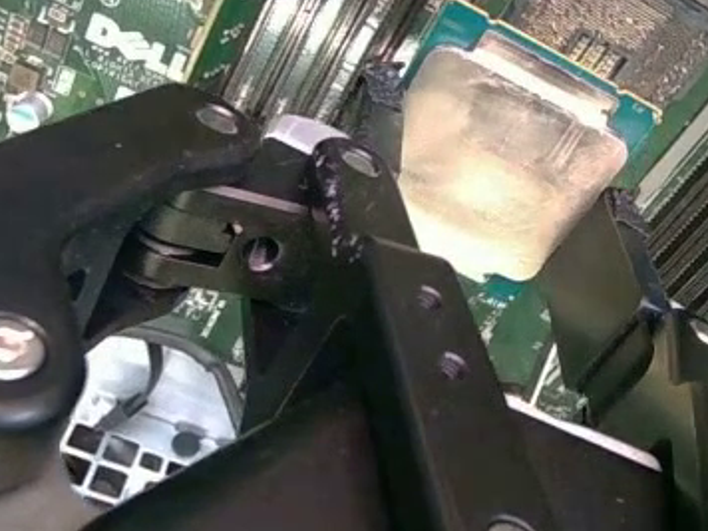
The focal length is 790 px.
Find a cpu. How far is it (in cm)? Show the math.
Pixel: (494, 152)
Edges: (401, 103), (590, 206)
Size in pixels = √((590 - 401)² + (206 - 103)²) = 215 px
Real size ≈ 4.1 cm
Distance = focal length · real size / size in pixels = 790 · 4.1 / 215 = 15.1 cm
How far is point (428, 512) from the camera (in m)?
0.063
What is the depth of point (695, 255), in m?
0.231
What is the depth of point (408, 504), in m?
0.065
